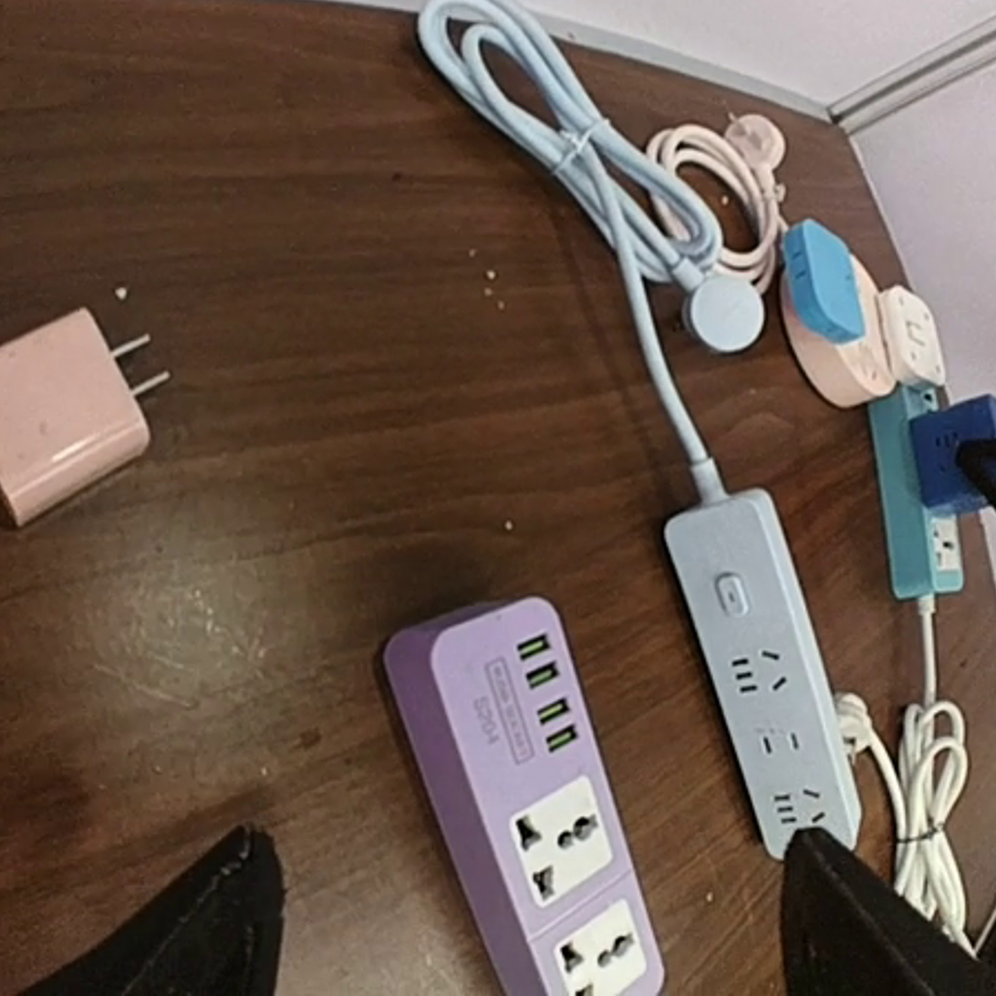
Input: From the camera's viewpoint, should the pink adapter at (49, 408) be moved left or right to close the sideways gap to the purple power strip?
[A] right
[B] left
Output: A
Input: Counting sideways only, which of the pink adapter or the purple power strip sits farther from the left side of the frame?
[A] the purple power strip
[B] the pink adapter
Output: A
